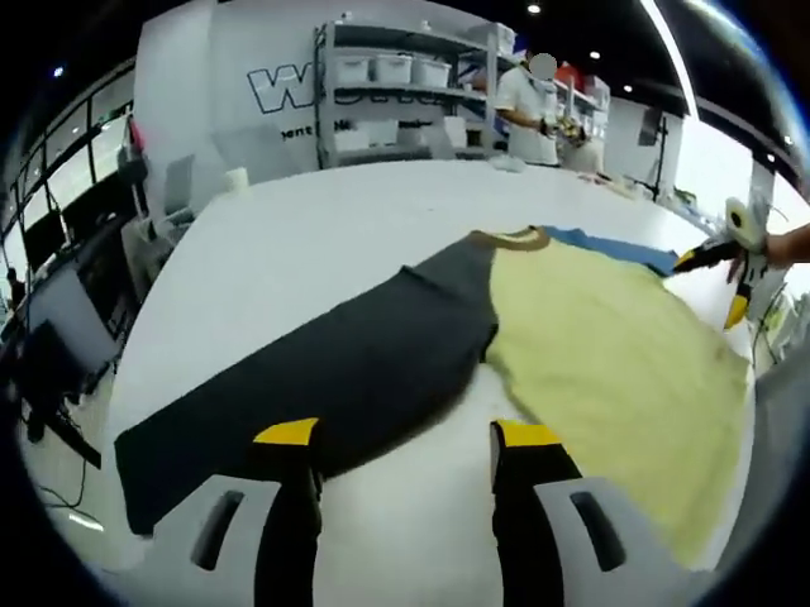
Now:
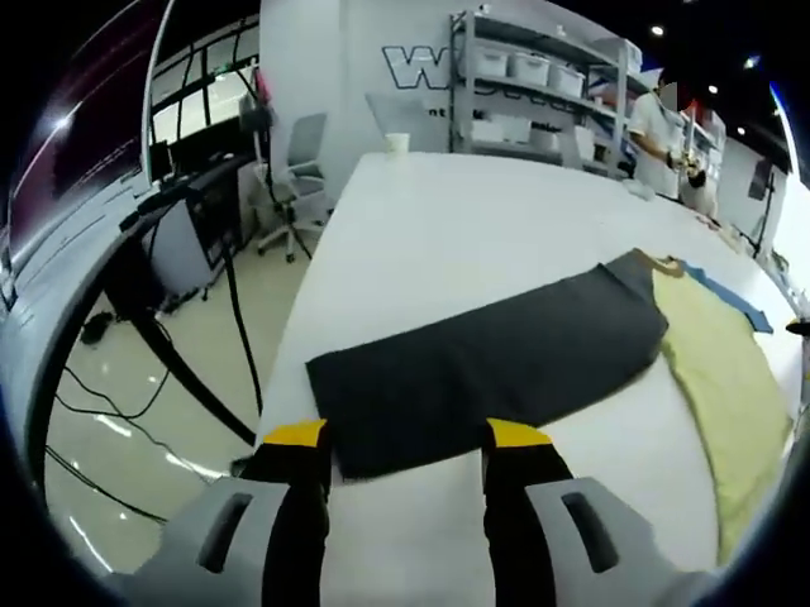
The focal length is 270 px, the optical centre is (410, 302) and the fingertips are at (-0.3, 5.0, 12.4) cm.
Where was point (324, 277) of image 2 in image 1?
[146, 337]
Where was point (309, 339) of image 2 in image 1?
[125, 410]
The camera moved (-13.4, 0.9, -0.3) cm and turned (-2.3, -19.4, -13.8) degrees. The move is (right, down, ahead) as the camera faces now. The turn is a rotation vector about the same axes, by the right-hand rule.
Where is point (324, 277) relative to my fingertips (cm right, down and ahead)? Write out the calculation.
In image 1: (146, 337)
Lens distortion: too large to triangulate
Depth ≈ 25.9 cm
Right of the camera ≈ -8.6 cm
Down from the camera ≈ -2.5 cm
Offset = (right, down, depth) - fingertips = (-8.6, -2.5, 25.9) - (-0.3, 5.0, 12.4) = (-8.3, -7.5, 13.5) cm
Between the fingers? no
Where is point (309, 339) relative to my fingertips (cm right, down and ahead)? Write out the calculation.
In image 1: (125, 410)
Lens distortion: too large to triangulate
Depth ≈ 19.7 cm
Right of the camera ≈ -7.8 cm
Down from the camera ≈ 2.8 cm
Offset = (right, down, depth) - fingertips = (-7.8, 2.8, 19.7) - (-0.3, 5.0, 12.4) = (-7.5, -2.2, 7.3) cm
Between the fingers? no
